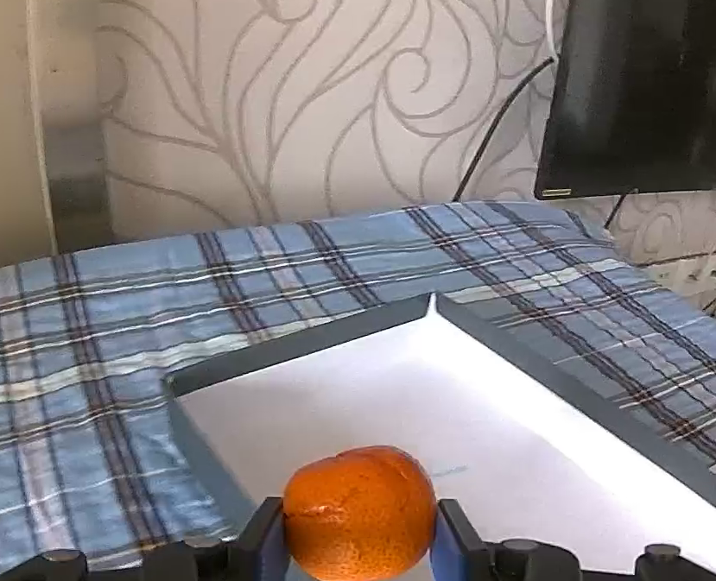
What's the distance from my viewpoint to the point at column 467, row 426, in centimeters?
33.4

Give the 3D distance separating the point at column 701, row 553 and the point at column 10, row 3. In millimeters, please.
570

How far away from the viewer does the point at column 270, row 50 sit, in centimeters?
58.0

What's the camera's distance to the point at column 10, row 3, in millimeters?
409

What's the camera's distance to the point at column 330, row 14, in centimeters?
58.7

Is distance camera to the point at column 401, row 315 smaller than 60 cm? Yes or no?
yes

